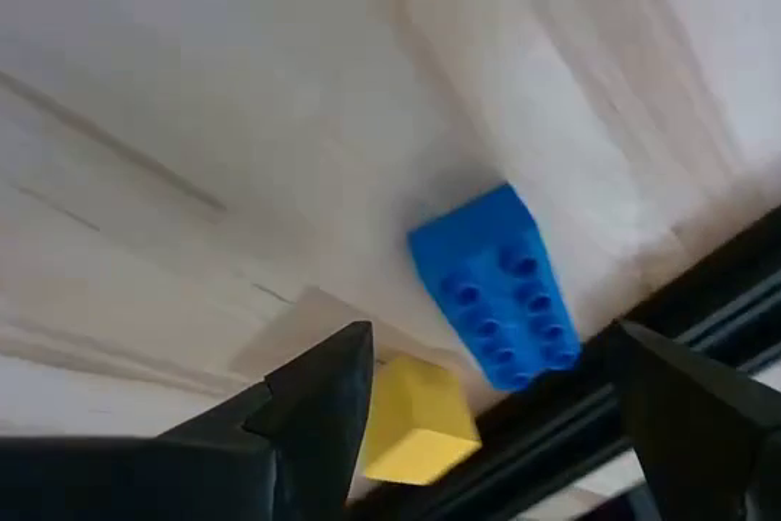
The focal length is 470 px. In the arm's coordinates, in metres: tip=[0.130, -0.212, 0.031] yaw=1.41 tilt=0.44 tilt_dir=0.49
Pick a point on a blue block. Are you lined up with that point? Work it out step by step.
Blue block: pixel (501, 295)
Spot straight below the gripper: (465, 297)
Gap right in the image ≈ 0.011 m
Gap up in the image ≈ -0.002 m
Image right, in the arm's axes = (cos(yaw), sin(yaw)) = (cos(1.41), sin(1.41)) = (0.160, 0.987)
Image up, in the arm's axes = (-sin(yaw), cos(yaw)) = (-0.987, 0.160)
Move = gap right · image right + gap up · image up = 0.011 · (0.160, 0.987) + (-0.002) · (-0.987, 0.160) = (0.004, 0.011) m
Target = tip + move = (0.130, -0.212) + (0.004, 0.011) = (0.134, -0.201) m
Distance to move = √(0.004² + 0.011²) = 0.012 m
Lined up (within 0.02 m)? 0.012 < 0.02, so yes
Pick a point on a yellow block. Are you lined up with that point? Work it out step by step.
Yellow block: pixel (417, 424)
Spot straight below the gripper: (465, 297)
Gap right in the image ≈ -0.015 m
Gap up in the image ≈ -0.048 m
Image right, in the arm's axes = (cos(yaw), sin(yaw)) = (cos(1.41), sin(1.41)) = (0.160, 0.987)
Image up, in the arm's axes = (-sin(yaw), cos(yaw)) = (-0.987, 0.160)
Move = gap right · image right + gap up · image up = -0.015 · (0.160, 0.987) + (-0.048) · (-0.987, 0.160) = (0.045, -0.022) m
Target = tip + move = (0.130, -0.212) + (0.045, -0.022) = (0.175, -0.234) m
Distance to move = √(0.045² + (-0.022)²) = 0.050 m
Lined up (within 0.02 m)? 0.050 ≥ 0.02, so no
